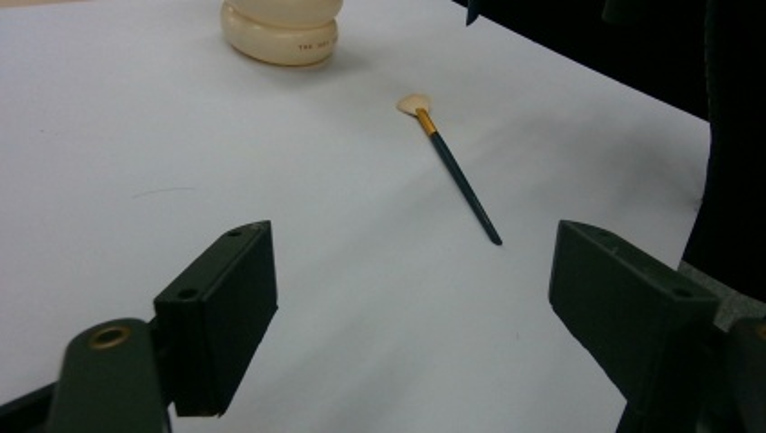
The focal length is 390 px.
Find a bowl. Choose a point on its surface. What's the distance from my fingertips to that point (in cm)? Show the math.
Where the fingertips would meet: at (418, 238), depth: about 11.2 cm
Bowl: at (280, 35), depth: about 31.1 cm
Ahead = object depth - fingertip depth = 31.1 - 11.2 = 19.9 cm
Right of the fingertips: about -9.0 cm
Down from the fingertips: about -15.1 cm
Total distance = sqrt(ahead^2 + right^2 + down^2) = sqrt(19.9^2 + (-9.0)^2 + (-15.1)^2) = 26.6 cm
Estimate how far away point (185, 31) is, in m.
0.34
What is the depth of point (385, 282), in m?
0.20
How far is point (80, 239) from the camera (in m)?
0.18
